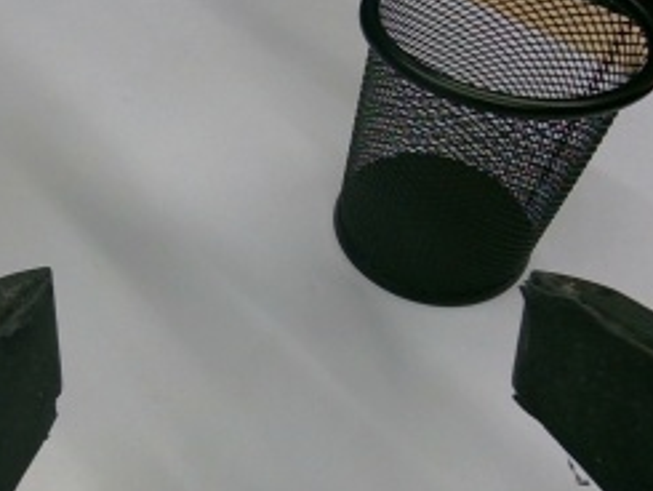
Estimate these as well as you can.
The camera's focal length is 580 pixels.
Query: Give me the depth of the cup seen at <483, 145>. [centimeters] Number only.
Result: 17.7
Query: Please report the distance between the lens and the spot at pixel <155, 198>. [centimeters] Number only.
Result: 25.7
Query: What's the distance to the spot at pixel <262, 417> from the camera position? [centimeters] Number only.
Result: 19.9
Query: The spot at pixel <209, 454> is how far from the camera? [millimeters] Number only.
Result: 188
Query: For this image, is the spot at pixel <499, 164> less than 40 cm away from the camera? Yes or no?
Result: yes
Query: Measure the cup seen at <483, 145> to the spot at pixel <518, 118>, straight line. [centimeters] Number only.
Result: 1.3
